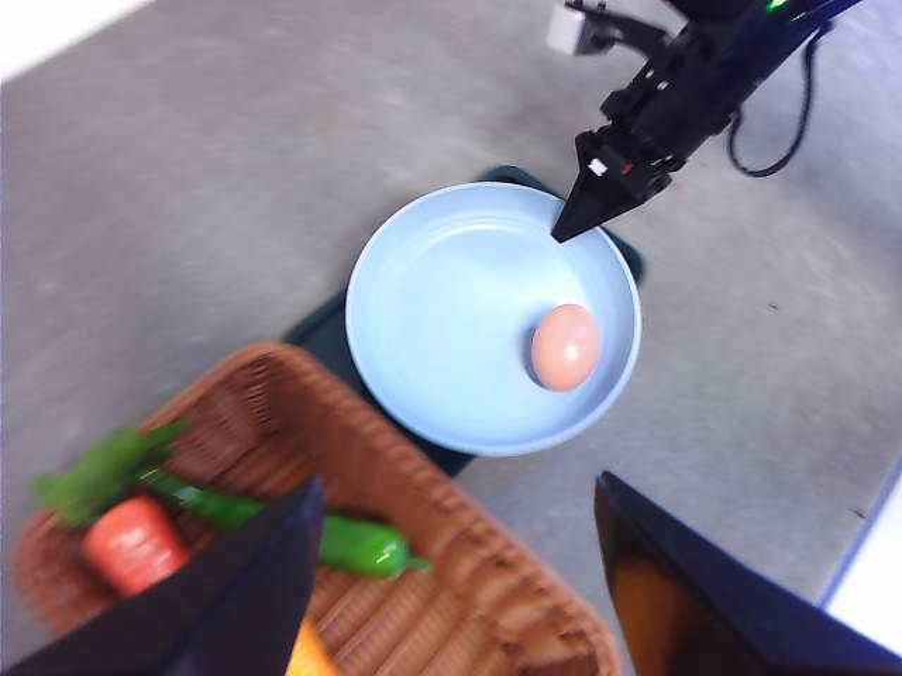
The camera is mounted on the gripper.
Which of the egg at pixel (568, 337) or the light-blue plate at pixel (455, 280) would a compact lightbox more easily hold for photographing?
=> the egg
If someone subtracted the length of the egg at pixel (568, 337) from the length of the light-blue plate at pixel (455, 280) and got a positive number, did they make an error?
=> no
